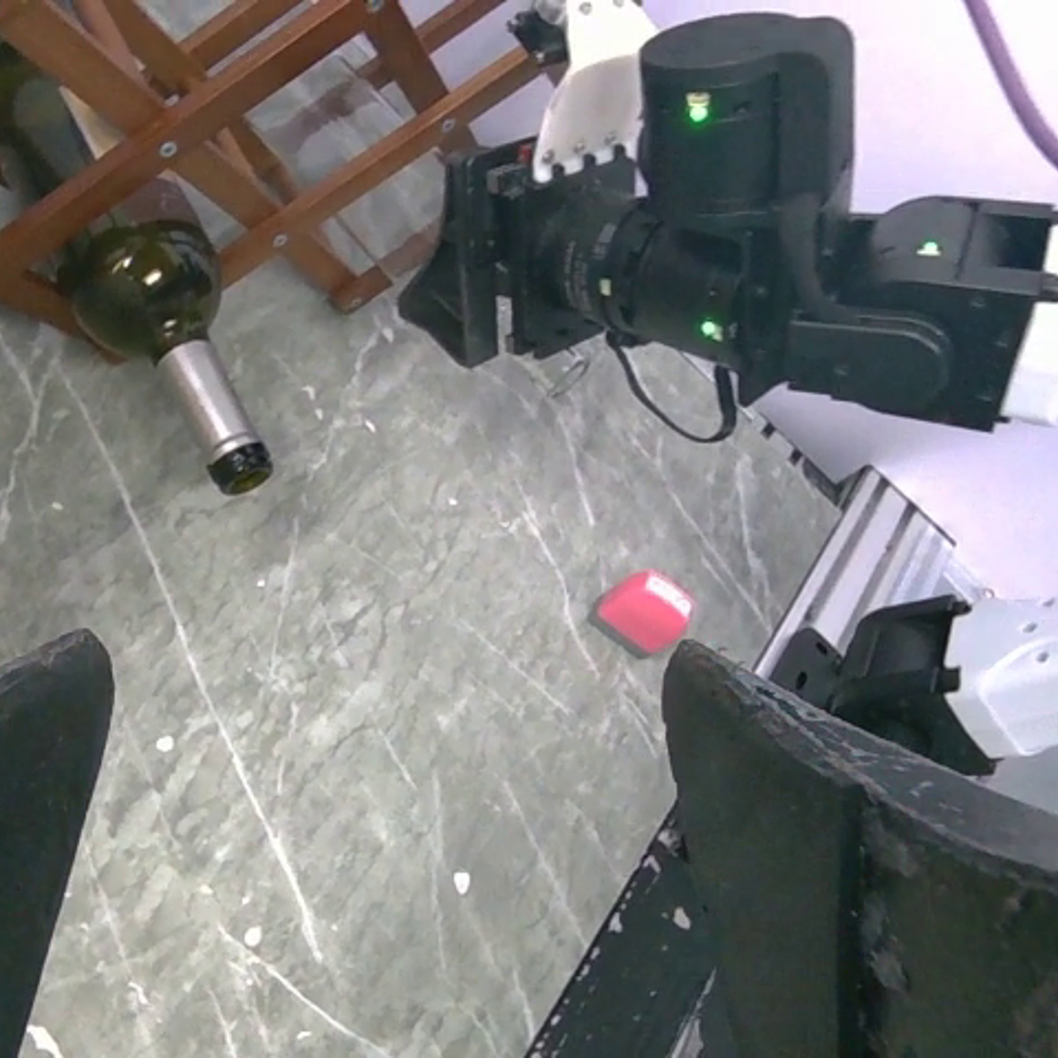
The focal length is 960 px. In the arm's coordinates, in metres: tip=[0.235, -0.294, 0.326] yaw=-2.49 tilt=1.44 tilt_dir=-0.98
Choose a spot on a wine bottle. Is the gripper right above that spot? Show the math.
Wine bottle: pixel (135, 270)
Where the gripper would land: (104, 926)
Offset right in the picture ≈ -0.045 m, ignoring height (the point only appears right of the landing spot because of the viewpoint)
Offset up in the picture ≈ 0.264 m
Picture right, in the arm's axes = (cos(yaw), sin(yaw)) = (cos(-2.49), sin(-2.49)) = (-0.795, -0.606)
Picture up, in the arm's axes = (-sin(yaw), cos(yaw)) = (0.606, -0.795)
Move = offset right × picture right + offset up × picture up = -0.045 × (-0.795, -0.606) + 0.264 × (0.606, -0.795) = (0.196, -0.183) m
Goal = tip + move = (0.235, -0.294) + (0.196, -0.183) = (0.431, -0.477) m
Distance to move = √(0.196² + (-0.183)²) = 0.268 m
Lined up (within 0.02 m)? 0.268 ≥ 0.02, so no
